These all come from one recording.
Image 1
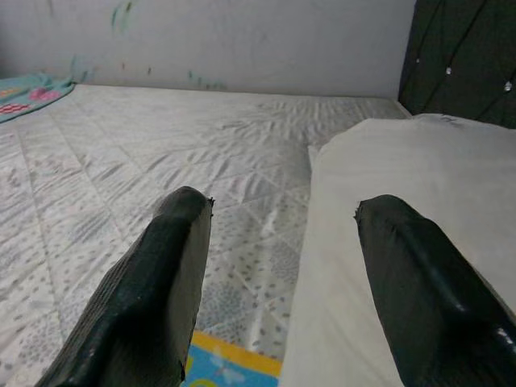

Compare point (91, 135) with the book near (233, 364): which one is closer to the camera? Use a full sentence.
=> Of point (91, 135) and the book near (233, 364), nearest the camera position is the book near (233, 364).
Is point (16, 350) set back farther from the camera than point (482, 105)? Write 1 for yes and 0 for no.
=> 0
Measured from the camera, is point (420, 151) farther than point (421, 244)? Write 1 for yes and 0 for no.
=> 1
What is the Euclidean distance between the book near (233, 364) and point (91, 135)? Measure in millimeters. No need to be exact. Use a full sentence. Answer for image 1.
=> Going straight from the book near (233, 364) to point (91, 135) covers 755 millimeters.
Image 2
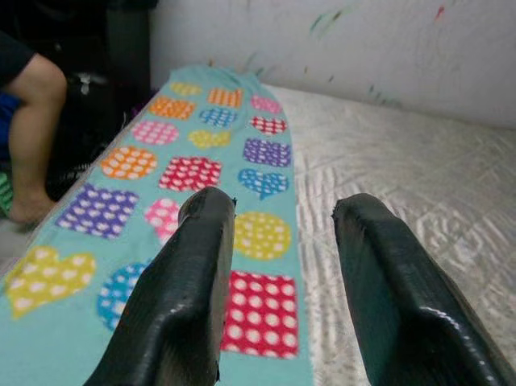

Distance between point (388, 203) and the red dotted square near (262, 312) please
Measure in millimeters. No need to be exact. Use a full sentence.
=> distance from point (388, 203) to the red dotted square near (262, 312) is roughly 475 millimeters
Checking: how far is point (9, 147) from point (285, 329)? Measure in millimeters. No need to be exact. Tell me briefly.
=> The straight-line distance between point (9, 147) and point (285, 329) is 942 millimeters.
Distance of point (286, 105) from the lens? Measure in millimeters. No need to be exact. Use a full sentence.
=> Seen from the camera, point (286, 105) lies at a depth of 1239 millimeters.
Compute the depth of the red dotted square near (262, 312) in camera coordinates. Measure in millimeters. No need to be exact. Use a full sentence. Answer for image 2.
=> The distance from the camera to the red dotted square near (262, 312) is 514 millimeters.
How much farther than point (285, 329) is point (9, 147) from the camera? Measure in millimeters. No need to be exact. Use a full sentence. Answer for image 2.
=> From the camera, point (9, 147) is more distant than point (285, 329) by 444 millimeters.
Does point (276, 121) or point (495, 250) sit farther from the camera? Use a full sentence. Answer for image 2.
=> Comparing point (276, 121) with point (495, 250), the object at greater depth is point (276, 121).
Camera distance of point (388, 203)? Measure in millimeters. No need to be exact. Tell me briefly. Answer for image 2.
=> The depth of point (388, 203) is 822 millimeters.
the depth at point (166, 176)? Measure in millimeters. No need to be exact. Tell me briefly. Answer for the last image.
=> Point (166, 176) appears at a camera distance of 757 millimeters.
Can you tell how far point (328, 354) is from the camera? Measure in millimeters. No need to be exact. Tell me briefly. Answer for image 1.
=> The camera sees point (328, 354) at a depth of 195 millimeters.
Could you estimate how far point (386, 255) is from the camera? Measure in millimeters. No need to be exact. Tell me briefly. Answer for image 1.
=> The camera depth at point (386, 255) is 81 millimeters.
